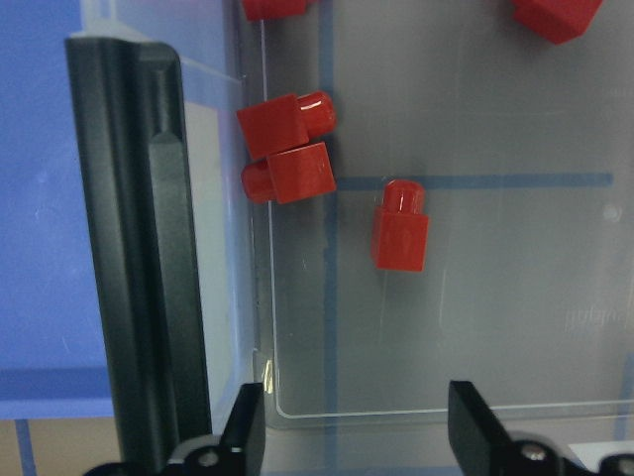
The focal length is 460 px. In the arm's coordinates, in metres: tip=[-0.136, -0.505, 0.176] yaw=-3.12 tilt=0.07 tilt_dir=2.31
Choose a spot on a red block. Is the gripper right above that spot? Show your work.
Red block: pixel (399, 233)
Where the gripper would land: (326, 277)
Gap right in the picture ≈ 0.046 m
Gap up in the picture ≈ 0.038 m
Picture right, in the arm's axes = (cos(yaw), sin(yaw)) = (cos(-3.12), sin(-3.12)) = (-1.000, -0.022)
Picture up, in the arm's axes = (-sin(yaw), cos(yaw)) = (0.022, -1.000)
Move = gap right · picture right + gap up · picture up = 0.046 · (-1.000, -0.022) + 0.038 · (0.022, -1.000) = (-0.045, -0.039) m
Target = tip + move = (-0.136, -0.505) + (-0.045, -0.039) = (-0.181, -0.544) m
Length of the move = √((-0.045)² + (-0.039)²) = 0.060 m
Lined up (within 0.02 m)? 0.060 ≥ 0.02, so no
